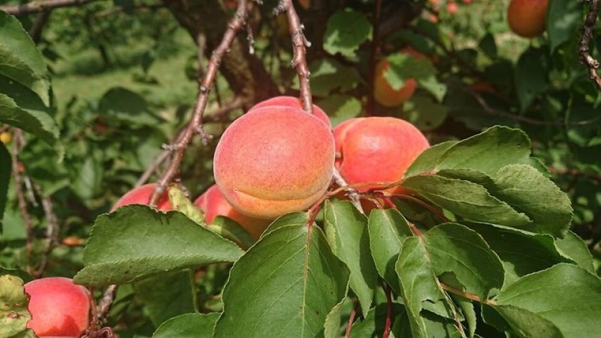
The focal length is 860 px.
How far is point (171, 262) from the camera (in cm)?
34.5
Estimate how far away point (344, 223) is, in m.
0.353
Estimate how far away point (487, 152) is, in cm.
36.6
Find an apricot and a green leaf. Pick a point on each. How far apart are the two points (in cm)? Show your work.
Apricot: at (274, 161), depth ≈ 35.0 cm
Green leaf: at (148, 246), depth ≈ 34.9 cm
Difference in the image plane ≈ 6.2 cm
Depth difference = 35.0 - 34.9 = 0.1 cm
Straight-line distance = √(difference in the image plane² + depth difference²) = √(6.2² + 0.1²) = 6.2 cm
